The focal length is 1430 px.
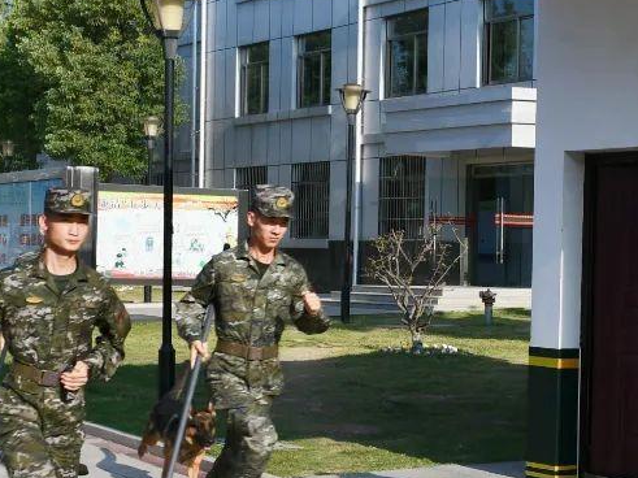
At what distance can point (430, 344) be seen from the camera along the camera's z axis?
73.1 feet

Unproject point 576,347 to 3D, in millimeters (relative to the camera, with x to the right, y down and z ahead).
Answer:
(1879, 794, 10479)

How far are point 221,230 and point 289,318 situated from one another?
1556cm

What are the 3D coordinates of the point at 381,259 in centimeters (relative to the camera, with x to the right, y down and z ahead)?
(148, 48, 3399)

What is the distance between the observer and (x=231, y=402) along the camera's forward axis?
7967mm

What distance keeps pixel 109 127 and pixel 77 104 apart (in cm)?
114

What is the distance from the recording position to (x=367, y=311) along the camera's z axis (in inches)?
1282

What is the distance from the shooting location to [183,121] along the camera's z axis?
46.6 meters

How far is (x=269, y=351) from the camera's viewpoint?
8.09 m

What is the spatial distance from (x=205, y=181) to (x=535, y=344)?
3687 cm

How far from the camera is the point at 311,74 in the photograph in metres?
42.6

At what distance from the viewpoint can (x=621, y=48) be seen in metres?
9.99

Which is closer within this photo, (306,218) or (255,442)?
(255,442)

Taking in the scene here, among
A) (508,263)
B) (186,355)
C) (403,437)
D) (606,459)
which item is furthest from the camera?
(508,263)

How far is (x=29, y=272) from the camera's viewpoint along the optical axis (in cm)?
699

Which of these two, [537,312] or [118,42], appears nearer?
[537,312]

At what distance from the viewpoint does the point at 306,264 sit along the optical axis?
4154cm

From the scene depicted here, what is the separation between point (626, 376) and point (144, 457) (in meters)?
4.14

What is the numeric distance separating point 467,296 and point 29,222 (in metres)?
17.0

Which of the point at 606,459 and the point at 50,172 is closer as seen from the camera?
the point at 606,459

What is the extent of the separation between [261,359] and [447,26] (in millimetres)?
30377

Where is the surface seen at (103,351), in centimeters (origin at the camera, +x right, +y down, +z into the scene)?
(-108, 56, 710)

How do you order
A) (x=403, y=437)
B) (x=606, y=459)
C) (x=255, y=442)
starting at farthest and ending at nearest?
(x=403, y=437) > (x=606, y=459) > (x=255, y=442)
